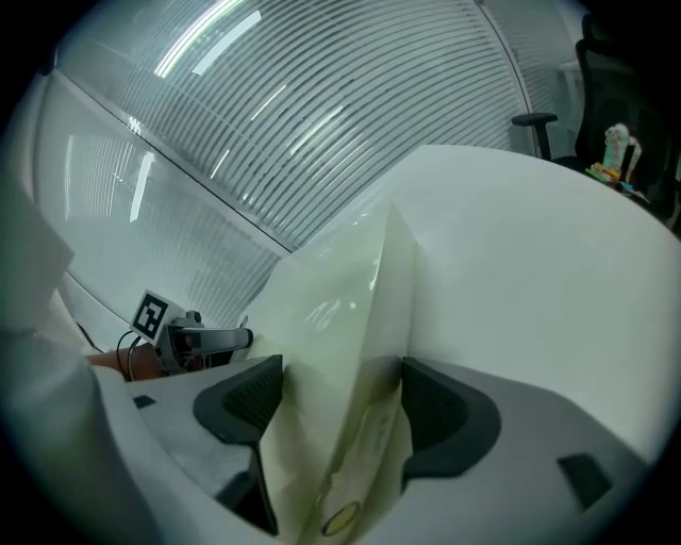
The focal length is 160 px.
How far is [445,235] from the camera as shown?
14.7 cm

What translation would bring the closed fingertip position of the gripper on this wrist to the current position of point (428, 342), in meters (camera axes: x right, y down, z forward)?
(0.074, -0.001, 0.003)

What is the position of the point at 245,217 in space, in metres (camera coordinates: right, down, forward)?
(-0.263, -0.155, 0.391)

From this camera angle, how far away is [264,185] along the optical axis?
372 mm

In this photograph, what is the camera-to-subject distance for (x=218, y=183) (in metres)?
0.34

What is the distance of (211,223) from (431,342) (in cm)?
57.5

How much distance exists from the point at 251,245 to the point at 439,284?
0.51 meters

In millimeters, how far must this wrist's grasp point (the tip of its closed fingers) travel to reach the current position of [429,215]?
184

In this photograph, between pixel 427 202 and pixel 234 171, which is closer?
pixel 427 202

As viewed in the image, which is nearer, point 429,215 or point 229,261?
point 429,215

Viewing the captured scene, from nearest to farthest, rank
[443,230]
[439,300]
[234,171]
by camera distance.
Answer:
[439,300] → [443,230] → [234,171]

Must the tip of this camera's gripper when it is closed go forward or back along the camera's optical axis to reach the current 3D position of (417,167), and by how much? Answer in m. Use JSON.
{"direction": "forward", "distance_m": 0.148}

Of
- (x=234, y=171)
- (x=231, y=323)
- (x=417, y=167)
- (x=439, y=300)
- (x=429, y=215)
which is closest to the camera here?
(x=439, y=300)

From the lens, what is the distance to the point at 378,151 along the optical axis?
36.1 centimetres

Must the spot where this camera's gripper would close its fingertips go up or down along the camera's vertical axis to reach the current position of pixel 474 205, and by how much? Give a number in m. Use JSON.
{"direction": "up", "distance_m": 0.126}

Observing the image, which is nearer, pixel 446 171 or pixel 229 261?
pixel 446 171

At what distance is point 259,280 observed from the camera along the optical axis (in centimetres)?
54.6

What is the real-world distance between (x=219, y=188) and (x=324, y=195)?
0.949 feet

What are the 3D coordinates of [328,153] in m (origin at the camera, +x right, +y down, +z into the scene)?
(-0.032, -0.305, 0.351)

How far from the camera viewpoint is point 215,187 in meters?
0.33

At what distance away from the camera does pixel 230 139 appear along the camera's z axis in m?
0.28

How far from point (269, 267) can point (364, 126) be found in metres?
0.51

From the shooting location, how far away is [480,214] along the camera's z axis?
0.13m

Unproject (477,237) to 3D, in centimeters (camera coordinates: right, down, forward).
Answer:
(12.4, -3.3, 11.9)

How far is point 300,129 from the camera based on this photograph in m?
0.30

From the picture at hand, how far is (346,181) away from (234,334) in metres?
0.43

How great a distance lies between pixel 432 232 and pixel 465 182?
3.54 inches
